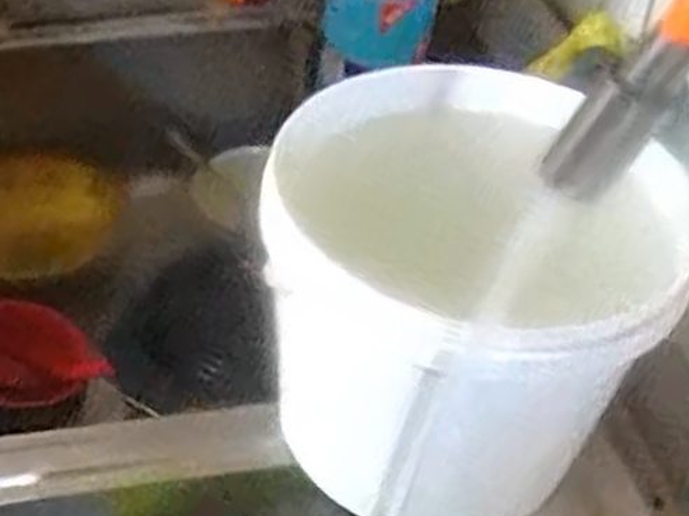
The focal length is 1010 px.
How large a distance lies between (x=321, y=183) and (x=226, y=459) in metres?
0.188

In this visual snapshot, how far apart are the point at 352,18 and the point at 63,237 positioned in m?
0.405

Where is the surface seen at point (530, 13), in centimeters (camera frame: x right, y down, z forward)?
(15.0, -20.2, 85.2)

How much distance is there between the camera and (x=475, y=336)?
48.0cm

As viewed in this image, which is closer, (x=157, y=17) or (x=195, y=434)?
(x=195, y=434)

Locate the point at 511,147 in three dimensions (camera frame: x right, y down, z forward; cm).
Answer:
(10.3, -6.9, 64.5)

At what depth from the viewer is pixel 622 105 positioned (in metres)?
0.328

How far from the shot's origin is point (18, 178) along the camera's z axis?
1044mm

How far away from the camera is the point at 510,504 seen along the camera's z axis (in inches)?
23.59

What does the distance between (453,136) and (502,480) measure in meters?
0.214

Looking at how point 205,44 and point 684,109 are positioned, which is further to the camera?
point 205,44

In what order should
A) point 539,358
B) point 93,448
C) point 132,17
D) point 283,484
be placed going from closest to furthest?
point 539,358 < point 93,448 < point 283,484 < point 132,17

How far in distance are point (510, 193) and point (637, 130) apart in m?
0.307

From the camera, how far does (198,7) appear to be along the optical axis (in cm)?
108.0

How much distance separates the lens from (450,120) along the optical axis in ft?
2.141

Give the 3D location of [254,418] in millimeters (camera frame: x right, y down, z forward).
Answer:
(-61, 108, 676)

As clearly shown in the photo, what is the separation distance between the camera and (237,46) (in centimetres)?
109.2

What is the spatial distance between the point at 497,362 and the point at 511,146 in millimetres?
206

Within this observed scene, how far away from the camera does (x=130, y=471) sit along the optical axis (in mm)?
637

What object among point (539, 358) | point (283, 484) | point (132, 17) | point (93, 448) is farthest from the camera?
point (132, 17)

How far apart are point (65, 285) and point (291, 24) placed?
36.4 cm

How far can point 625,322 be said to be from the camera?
50.2 centimetres
